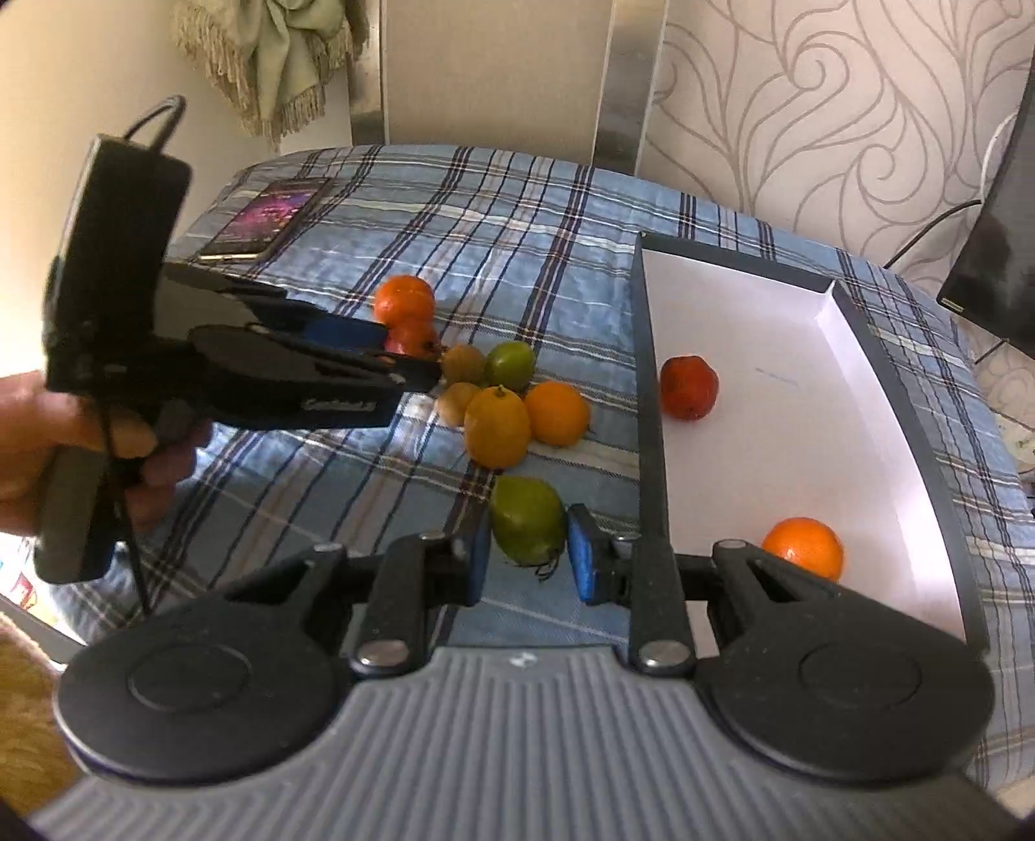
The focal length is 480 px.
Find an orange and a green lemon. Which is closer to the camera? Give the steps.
Orange: pixel (558, 413), depth ≈ 22.6 cm
Green lemon: pixel (526, 509), depth ≈ 13.6 cm
Compare the depths: 13.6 < 22.6
Answer: green lemon
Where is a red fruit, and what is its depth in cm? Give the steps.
Location: (687, 381)
Endpoints: (689, 356), (689, 420)
Size in the image = 420 - 356 = 64 px
Real size ≈ 3.3 cm
Depth = focal length * real size / size in the image = 480 * 3.3 / 64 = 24.8 cm
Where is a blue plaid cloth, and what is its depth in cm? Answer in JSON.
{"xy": [522, 246], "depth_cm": 37.1}
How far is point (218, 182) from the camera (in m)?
0.490
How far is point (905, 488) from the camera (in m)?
0.212
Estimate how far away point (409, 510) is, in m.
0.205
